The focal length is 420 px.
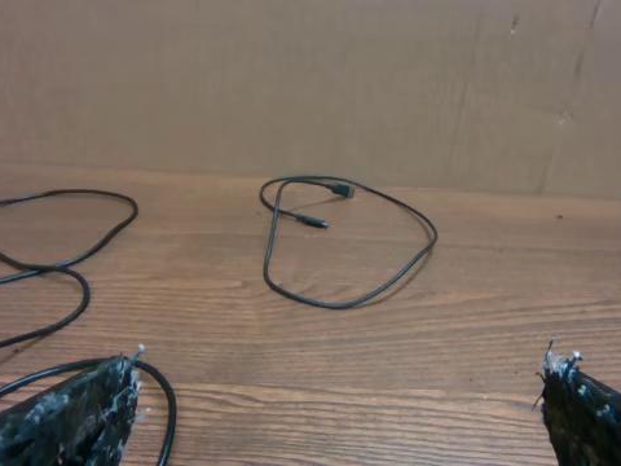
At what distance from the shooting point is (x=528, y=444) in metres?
0.261

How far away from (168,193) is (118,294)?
0.215 meters

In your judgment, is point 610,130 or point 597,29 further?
point 610,130

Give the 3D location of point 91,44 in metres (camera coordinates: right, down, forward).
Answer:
(-0.284, -0.245, 0.570)

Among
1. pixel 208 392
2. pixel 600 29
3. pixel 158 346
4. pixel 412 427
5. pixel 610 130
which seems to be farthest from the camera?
pixel 610 130

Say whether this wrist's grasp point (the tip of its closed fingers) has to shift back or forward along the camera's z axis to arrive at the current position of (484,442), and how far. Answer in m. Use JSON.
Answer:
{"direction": "forward", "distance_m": 0.169}

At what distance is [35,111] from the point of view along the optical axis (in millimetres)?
620

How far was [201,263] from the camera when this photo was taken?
0.435 m

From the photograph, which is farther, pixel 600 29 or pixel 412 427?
pixel 600 29

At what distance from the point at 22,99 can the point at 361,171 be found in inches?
18.99

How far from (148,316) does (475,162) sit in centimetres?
48.0

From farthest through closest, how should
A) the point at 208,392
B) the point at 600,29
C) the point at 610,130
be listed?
the point at 610,130 → the point at 600,29 → the point at 208,392

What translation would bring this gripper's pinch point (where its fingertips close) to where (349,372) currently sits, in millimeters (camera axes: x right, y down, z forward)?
(23, 71, 219)

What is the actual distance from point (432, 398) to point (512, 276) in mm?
195

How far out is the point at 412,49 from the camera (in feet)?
1.762

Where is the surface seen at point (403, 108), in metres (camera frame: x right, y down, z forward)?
(0.129, -0.173, 0.573)

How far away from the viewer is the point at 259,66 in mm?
564

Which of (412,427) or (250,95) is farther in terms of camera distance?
(250,95)

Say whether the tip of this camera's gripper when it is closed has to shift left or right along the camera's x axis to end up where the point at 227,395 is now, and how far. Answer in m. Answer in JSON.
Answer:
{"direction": "left", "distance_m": 0.065}

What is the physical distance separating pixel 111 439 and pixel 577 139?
669 millimetres

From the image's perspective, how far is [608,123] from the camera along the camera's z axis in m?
0.558

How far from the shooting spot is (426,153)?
60.1cm

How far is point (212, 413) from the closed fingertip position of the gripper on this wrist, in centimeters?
21.9

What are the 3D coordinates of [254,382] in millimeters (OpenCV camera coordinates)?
(-40, 108, 306)

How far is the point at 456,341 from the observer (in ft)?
1.124

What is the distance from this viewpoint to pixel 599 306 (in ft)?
1.257

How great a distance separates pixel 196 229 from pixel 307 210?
0.138m
